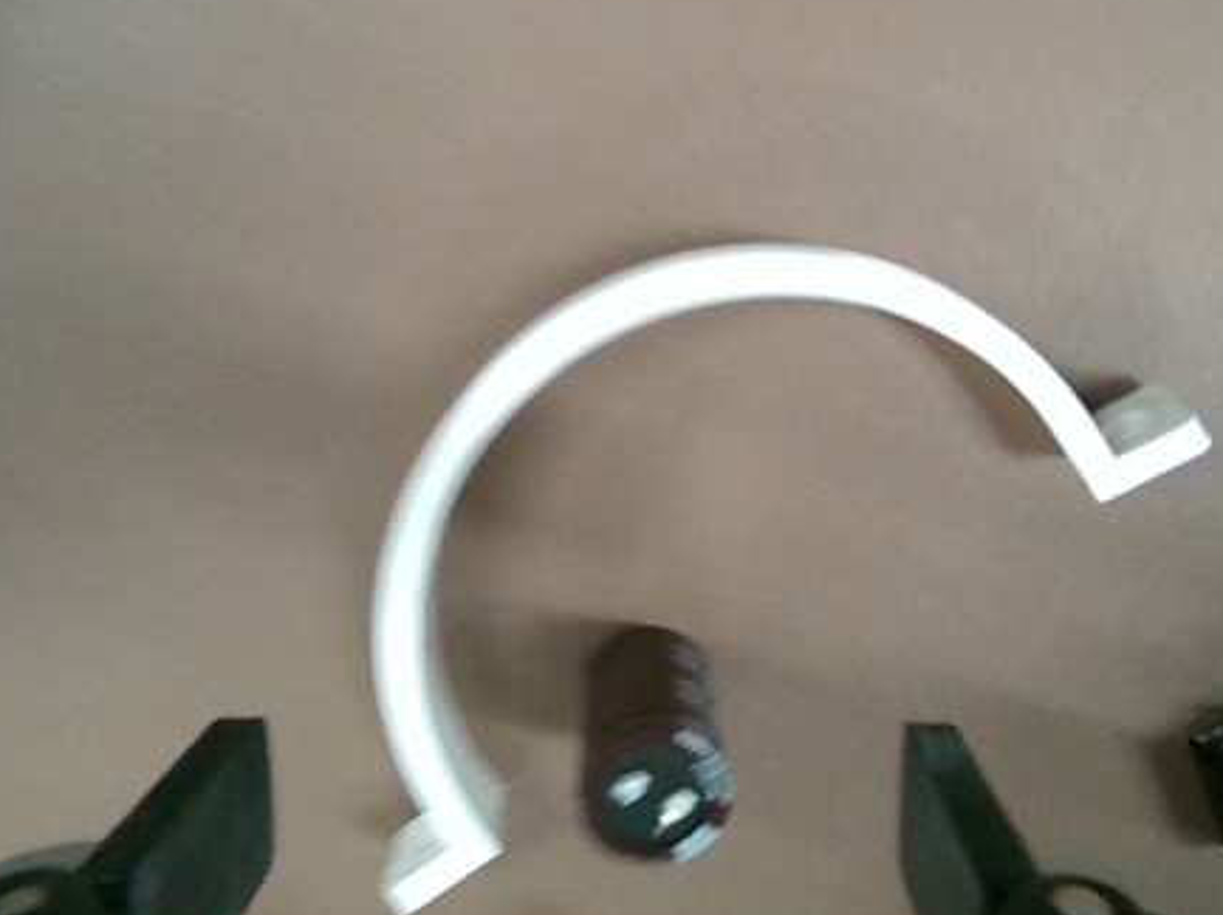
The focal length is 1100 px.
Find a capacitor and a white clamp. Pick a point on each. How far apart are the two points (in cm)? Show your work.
Capacitor: pixel (653, 741), depth ≈ 20.4 cm
White clamp: pixel (515, 374), depth ≈ 20.7 cm
Difference across the image ≈ 7.3 cm
Depth difference = 20.7 - 20.4 = 0.3 cm
Straight-line distance = √(difference across the image² + depth difference²) = √(7.3² + 0.3²) = 7.3 cm
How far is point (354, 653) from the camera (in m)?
0.245
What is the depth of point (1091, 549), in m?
0.244
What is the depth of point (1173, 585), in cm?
24.6
